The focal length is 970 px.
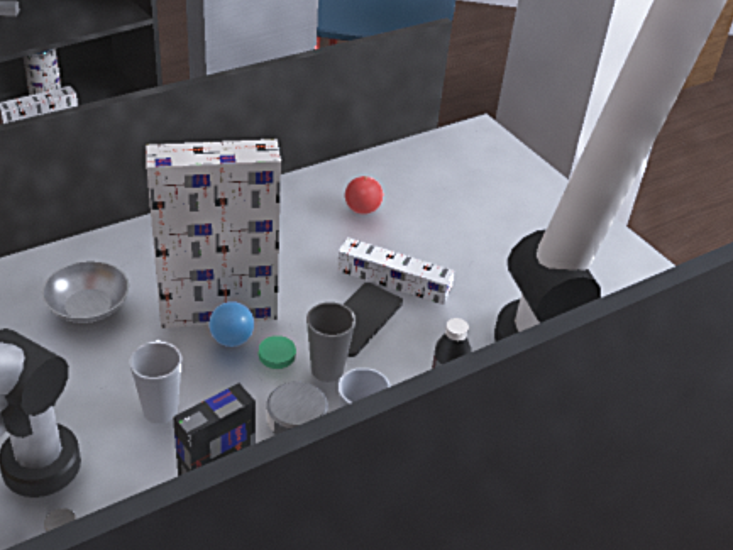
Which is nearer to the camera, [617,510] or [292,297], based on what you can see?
[617,510]

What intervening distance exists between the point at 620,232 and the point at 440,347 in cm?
55.6

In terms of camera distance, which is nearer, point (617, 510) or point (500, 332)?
point (617, 510)

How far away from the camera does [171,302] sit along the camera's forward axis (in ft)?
4.72

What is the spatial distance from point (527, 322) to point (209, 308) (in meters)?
0.48

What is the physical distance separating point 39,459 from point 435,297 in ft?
2.15

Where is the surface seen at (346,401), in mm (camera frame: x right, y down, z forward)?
(-27, 164, 1254)

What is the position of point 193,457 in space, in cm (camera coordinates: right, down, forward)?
(-20.1, 21.3, 112.5)

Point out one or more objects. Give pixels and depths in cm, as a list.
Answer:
- cup (158, 390): 127.8 cm
- ball (231, 324): 140.9 cm
- cap (276, 352): 143.3 cm
- bowl (85, 291): 151.1 cm

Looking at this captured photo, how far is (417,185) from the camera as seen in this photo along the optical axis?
70.68 inches

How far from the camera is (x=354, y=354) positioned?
57.19 inches

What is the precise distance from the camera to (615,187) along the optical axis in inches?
50.41

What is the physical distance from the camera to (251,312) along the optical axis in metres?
1.48

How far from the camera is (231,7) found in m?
2.68

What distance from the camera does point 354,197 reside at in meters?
1.68

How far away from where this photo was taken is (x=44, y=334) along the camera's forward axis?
144.3cm

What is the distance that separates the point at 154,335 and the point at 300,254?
29.5cm
